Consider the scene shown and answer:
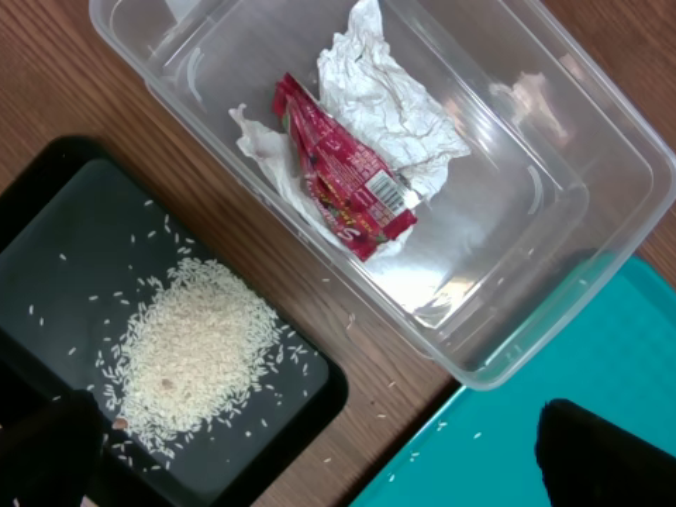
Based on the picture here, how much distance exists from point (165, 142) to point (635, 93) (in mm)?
380

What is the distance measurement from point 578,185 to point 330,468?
30.0 cm

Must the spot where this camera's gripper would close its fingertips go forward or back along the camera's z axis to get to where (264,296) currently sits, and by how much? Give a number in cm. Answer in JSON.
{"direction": "forward", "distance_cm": 25.6}

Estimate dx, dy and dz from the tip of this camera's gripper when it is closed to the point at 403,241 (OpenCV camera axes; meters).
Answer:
(0.051, -0.043, 0.237)

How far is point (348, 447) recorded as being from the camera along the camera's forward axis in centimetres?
36.7

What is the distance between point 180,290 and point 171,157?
0.101m

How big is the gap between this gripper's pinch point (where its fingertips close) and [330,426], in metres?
0.289

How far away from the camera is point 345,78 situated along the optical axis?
0.323 metres

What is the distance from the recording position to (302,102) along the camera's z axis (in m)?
0.311

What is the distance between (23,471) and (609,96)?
1.030 ft

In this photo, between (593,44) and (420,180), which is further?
(593,44)

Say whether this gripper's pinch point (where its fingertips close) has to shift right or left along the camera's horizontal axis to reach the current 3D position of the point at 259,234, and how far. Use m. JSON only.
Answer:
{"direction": "left", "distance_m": 0.056}

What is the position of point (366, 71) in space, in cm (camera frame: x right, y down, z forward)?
(2.0, -12.8, 32.2)

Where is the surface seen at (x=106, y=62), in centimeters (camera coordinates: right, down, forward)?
(-17.2, -14.2, 33.1)

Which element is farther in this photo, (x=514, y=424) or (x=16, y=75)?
(x=514, y=424)

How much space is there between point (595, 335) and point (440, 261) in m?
0.147

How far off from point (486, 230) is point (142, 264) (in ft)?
0.880

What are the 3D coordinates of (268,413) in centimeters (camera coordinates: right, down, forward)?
(-5.5, 12.5, 35.6)

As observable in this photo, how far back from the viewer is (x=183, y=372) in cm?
34.7

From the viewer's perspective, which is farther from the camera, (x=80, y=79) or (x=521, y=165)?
(x=521, y=165)

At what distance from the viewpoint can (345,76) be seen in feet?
1.059

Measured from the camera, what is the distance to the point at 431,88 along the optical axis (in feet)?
1.171

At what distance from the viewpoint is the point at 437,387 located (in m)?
0.373

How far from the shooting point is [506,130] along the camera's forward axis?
36.4cm

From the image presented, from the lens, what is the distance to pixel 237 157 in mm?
331
